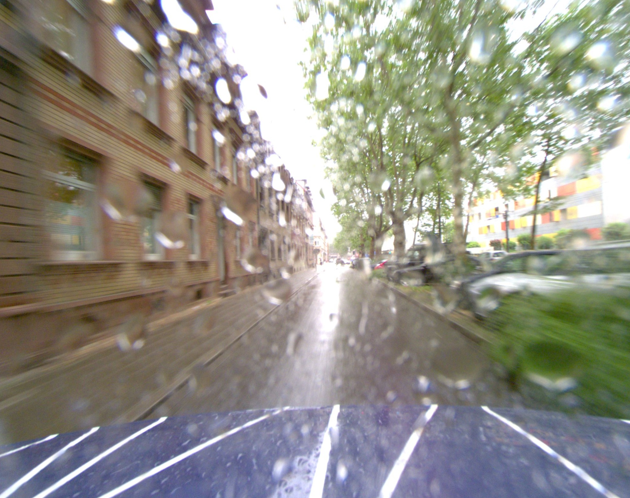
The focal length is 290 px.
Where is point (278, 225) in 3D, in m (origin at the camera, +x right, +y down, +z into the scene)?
(-2.74, -1.77, 22.89)

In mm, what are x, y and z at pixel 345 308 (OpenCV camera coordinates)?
(1048, 1963, 9403)

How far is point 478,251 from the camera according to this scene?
145ft

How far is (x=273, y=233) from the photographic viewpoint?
2103 centimetres

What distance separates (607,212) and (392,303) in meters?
32.7

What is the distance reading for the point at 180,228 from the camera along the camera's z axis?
28.6ft

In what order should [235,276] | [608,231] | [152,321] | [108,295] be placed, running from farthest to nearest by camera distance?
[608,231] > [235,276] > [152,321] > [108,295]

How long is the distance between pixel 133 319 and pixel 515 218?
49.8 meters

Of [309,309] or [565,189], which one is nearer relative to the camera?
[309,309]

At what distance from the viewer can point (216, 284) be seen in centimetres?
1087

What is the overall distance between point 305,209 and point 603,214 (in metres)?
34.0

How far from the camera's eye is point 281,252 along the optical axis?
23.6 metres

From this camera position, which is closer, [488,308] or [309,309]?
[488,308]

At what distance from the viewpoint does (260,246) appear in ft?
55.9

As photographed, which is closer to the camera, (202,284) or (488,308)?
(488,308)

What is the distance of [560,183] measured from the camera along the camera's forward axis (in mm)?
33082

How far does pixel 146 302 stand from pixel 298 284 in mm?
11197

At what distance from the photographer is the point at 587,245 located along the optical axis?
29.2 metres

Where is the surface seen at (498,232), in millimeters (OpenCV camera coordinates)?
(31187, -2841, 46731)

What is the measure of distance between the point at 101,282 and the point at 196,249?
4.30m

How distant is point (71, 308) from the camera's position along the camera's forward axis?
5178mm

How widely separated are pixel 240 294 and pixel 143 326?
21.1 ft

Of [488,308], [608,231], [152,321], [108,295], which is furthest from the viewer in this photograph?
[608,231]
